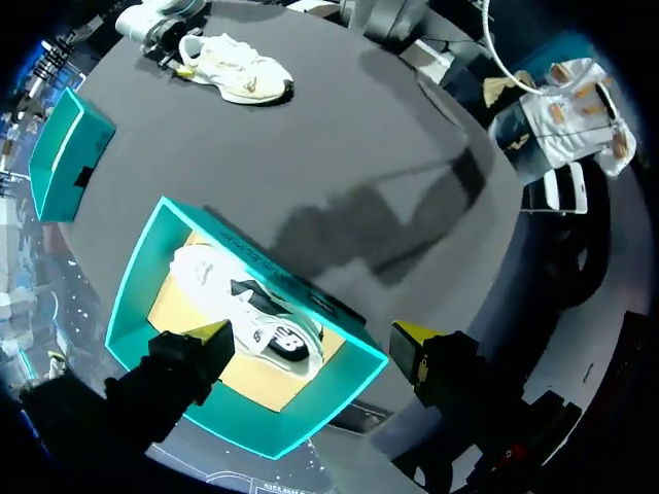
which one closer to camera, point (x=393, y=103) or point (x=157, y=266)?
point (x=157, y=266)
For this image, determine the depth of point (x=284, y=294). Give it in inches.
9.6
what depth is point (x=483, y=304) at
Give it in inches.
17.2
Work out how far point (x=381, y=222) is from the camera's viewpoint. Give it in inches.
15.6
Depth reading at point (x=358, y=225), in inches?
15.4
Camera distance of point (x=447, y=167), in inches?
16.2
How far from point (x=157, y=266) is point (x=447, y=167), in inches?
24.2
